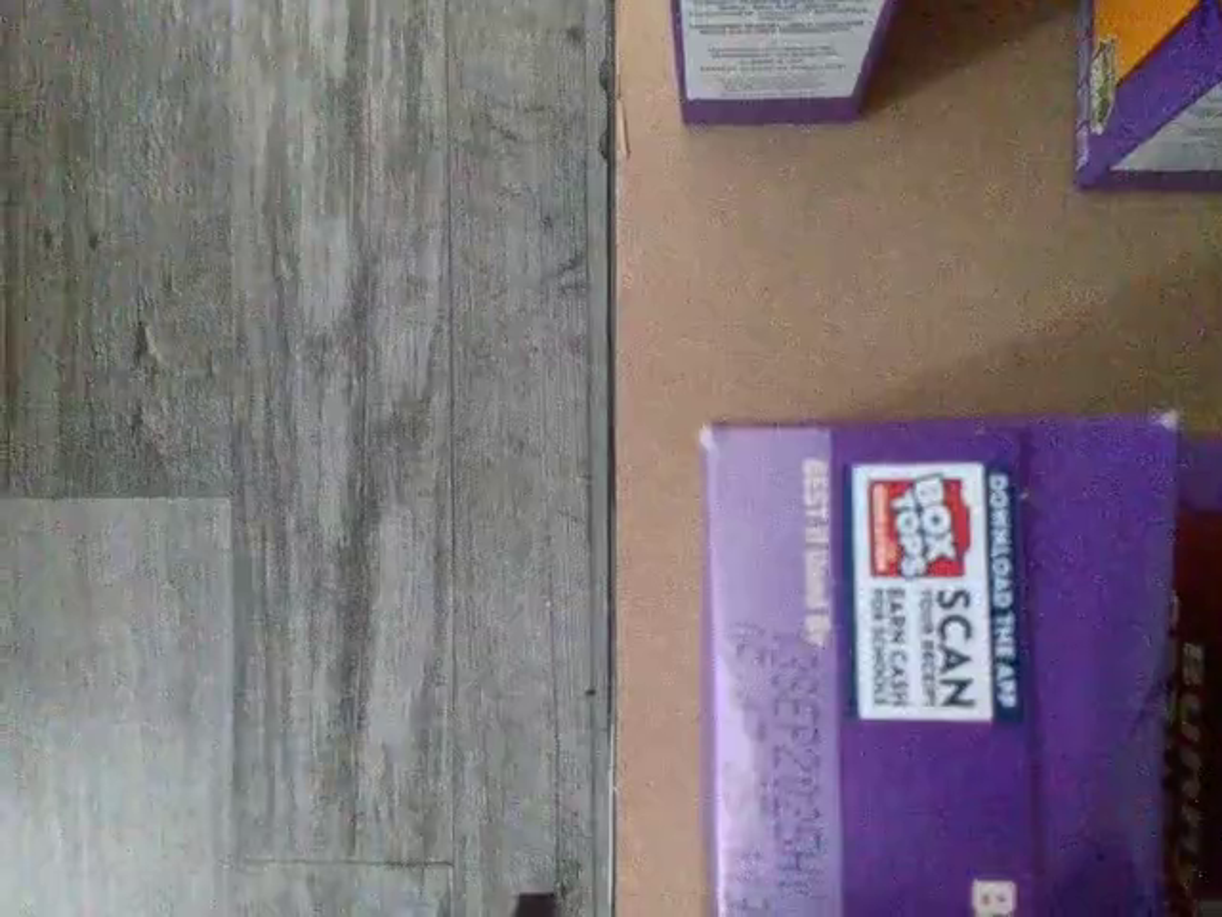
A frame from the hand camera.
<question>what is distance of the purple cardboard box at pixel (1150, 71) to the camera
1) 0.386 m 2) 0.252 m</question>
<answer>2</answer>
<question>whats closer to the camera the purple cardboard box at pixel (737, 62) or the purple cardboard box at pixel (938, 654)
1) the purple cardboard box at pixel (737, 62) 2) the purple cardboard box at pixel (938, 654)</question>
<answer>2</answer>
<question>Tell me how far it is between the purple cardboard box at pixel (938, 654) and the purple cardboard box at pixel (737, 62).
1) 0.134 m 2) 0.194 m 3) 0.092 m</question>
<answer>2</answer>
